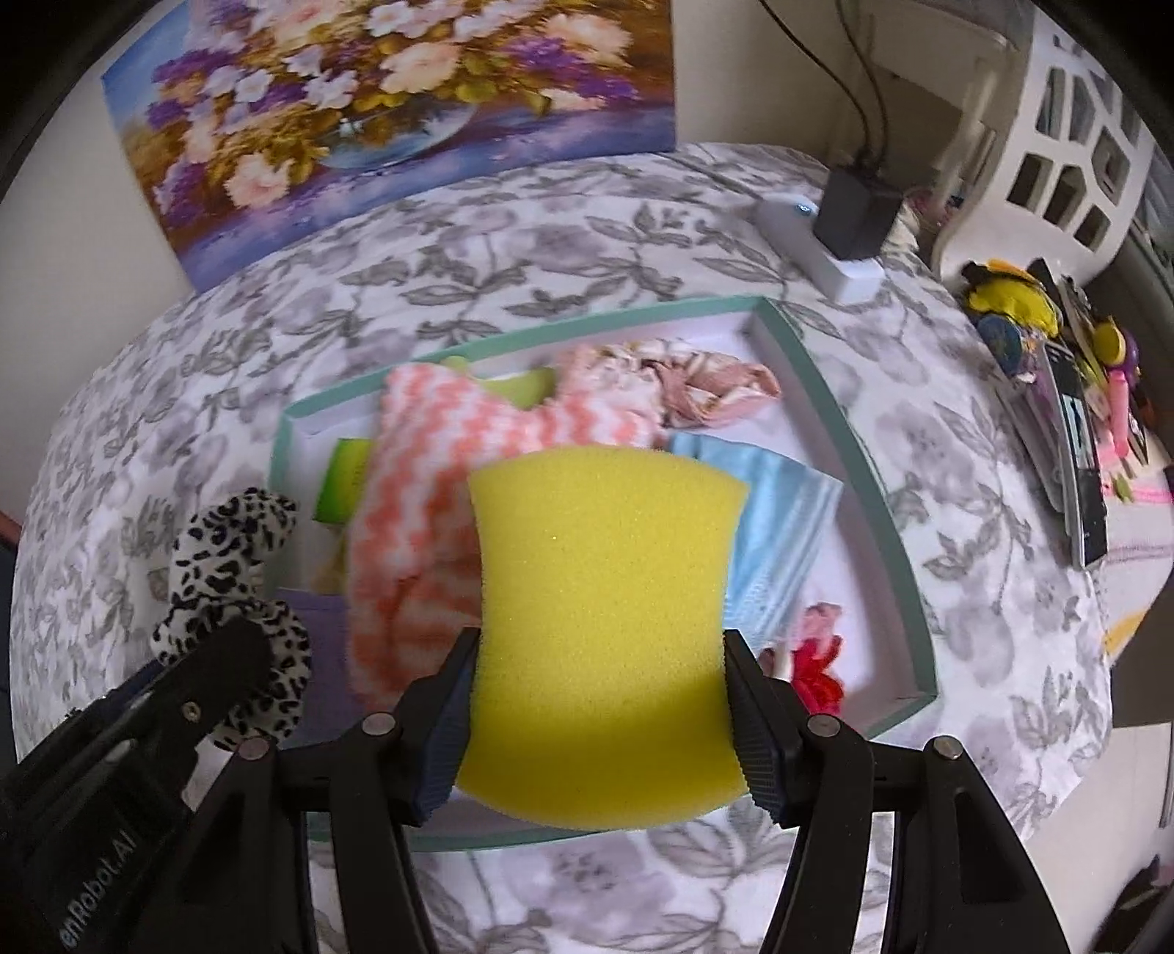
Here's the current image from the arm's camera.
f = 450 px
Left/right direction to push the light blue cloth at [789, 511] to the yellow sponge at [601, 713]: left.
Measured against the yellow sponge, the black adapter falls to the right in the image.
the depth move for the light blue cloth at [789, 511] to reach the yellow sponge, relative to the camera, is closer
